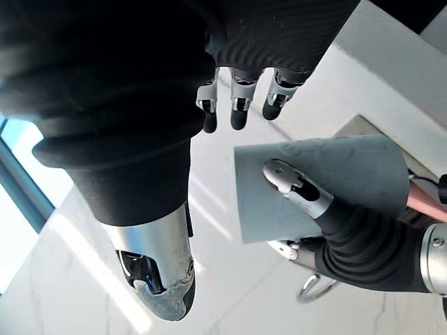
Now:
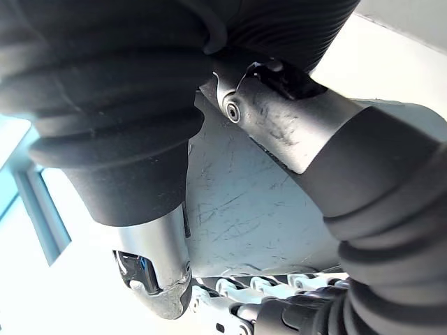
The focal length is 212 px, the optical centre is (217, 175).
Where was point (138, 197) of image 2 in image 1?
on the gripper
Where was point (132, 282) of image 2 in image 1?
on the gripper
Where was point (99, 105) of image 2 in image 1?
on the gripper
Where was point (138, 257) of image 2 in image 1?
on the gripper
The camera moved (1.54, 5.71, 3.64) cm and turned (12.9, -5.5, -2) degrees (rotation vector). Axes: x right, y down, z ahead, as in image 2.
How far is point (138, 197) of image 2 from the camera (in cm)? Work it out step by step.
Match in image 1: it moves with the camera, so can't triangulate
Depth by eye: about 6.0 cm
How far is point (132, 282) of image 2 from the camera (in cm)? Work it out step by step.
Match in image 1: it moves with the camera, so can't triangulate
Depth by eye: about 7.6 cm
